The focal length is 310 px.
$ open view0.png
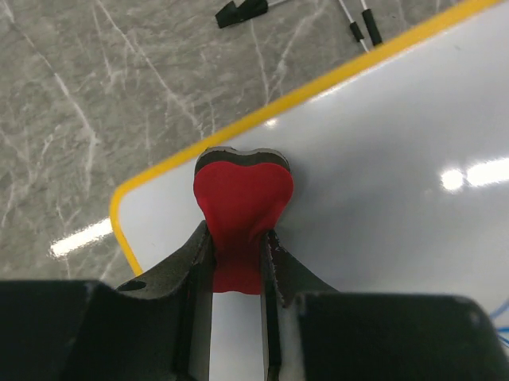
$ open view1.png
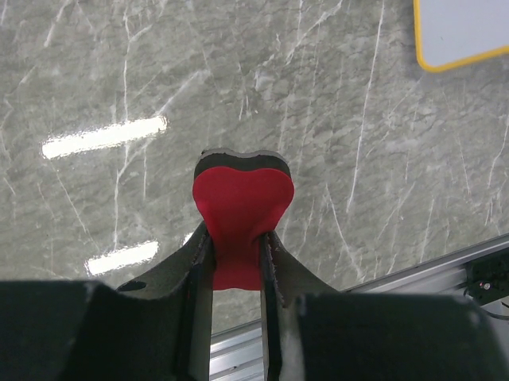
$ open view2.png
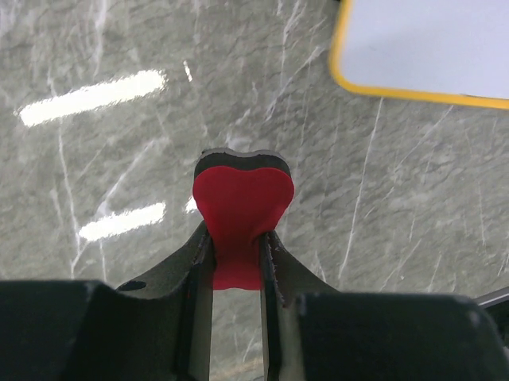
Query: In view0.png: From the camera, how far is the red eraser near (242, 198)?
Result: 11.6 cm
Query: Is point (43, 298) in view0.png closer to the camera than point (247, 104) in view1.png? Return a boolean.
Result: true
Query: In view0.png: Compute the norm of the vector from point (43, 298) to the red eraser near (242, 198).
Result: 8.6 cm
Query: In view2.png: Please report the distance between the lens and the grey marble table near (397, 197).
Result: 34.3 cm
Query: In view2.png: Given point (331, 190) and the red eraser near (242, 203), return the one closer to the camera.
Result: the red eraser near (242, 203)
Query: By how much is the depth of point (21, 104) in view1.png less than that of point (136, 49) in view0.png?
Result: 8.4 cm
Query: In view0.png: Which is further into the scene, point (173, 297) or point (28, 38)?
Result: point (28, 38)
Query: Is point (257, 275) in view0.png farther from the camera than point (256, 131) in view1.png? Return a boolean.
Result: false
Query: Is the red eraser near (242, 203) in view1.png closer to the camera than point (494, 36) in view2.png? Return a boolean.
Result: true
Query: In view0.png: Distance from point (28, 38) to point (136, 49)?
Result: 13.1 cm
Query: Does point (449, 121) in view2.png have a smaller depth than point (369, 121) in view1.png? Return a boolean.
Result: true
